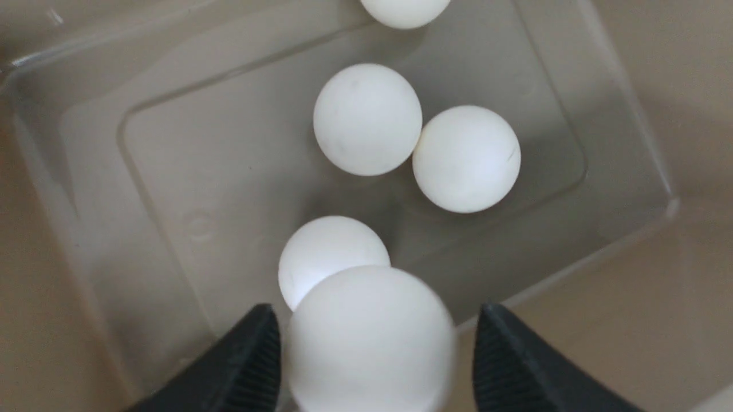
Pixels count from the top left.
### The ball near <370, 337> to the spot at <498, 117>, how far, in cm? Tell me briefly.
As the crow flies, the ball near <370, 337> to the spot at <498, 117> is 12.5 cm.

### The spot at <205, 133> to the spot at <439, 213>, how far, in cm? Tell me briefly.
As the crow flies, the spot at <205, 133> to the spot at <439, 213> is 10.0 cm.

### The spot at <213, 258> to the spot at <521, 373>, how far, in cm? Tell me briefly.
As the crow flies, the spot at <213, 258> to the spot at <521, 373> is 14.1 cm.

